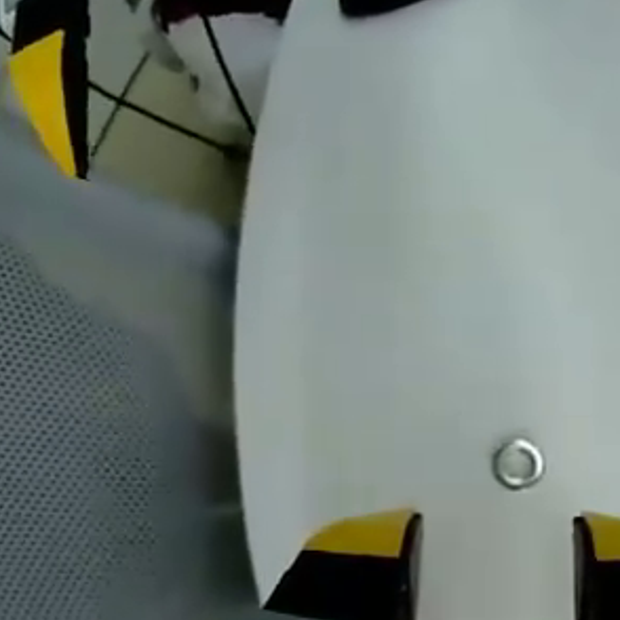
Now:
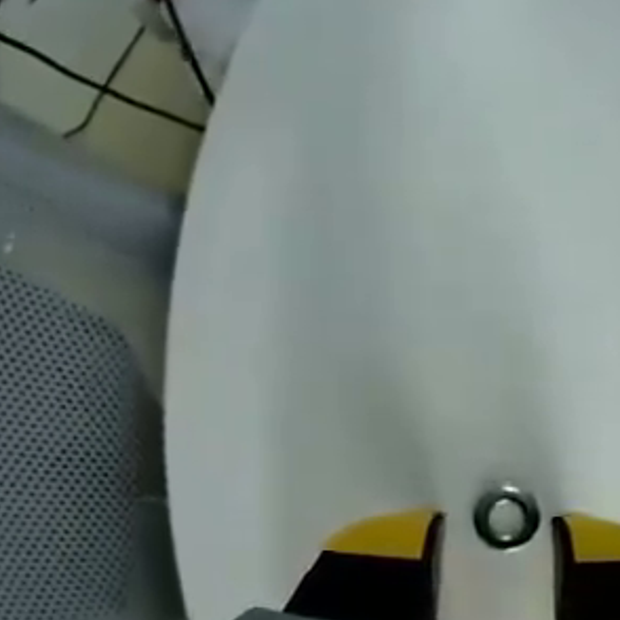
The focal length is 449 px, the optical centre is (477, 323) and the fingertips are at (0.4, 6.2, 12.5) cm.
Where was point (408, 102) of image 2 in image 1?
[421, 143]
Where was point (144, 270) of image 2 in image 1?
[200, 293]
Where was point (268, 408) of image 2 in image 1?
[316, 405]
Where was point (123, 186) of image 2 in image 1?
[179, 219]
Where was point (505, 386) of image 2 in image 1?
[504, 378]
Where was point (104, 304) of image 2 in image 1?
[164, 323]
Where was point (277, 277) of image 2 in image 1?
[324, 295]
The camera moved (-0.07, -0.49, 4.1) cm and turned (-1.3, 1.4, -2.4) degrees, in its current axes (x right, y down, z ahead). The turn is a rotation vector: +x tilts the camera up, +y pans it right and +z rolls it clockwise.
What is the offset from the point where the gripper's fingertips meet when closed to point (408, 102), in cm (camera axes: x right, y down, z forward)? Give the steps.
In image 1: (421, 143)
Lens distortion: too large to triangulate
Depth ≈ 17.2 cm
Right of the camera ≈ -2.9 cm
Down from the camera ≈ -9.4 cm
Offset = (right, down, depth) - fingertips = (-2.9, -9.4, 17.2) - (0.4, 6.2, 12.5) = (-3.3, -15.6, 4.7) cm
If I closed now, would that point be between the fingertips? no
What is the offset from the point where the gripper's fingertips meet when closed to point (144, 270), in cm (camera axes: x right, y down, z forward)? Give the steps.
In image 1: (200, 293)
Lens distortion: too large to triangulate
Depth ≈ 15.0 cm
Right of the camera ≈ -14.1 cm
Down from the camera ≈ -2.2 cm
Offset = (right, down, depth) - fingertips = (-14.1, -2.2, 15.0) - (0.4, 6.2, 12.5) = (-14.5, -8.4, 2.5) cm
If I closed now, would that point be between the fingertips? no
